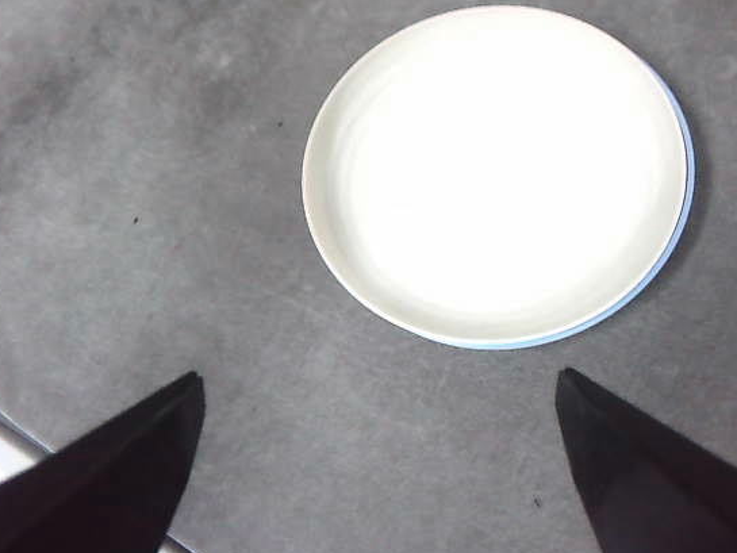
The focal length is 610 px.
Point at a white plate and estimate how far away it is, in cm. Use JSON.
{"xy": [495, 172], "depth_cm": 35.8}
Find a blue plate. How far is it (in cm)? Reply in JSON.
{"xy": [682, 191], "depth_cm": 30.7}
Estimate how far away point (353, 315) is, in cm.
35.6
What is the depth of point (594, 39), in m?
0.349
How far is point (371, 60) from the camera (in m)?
0.404
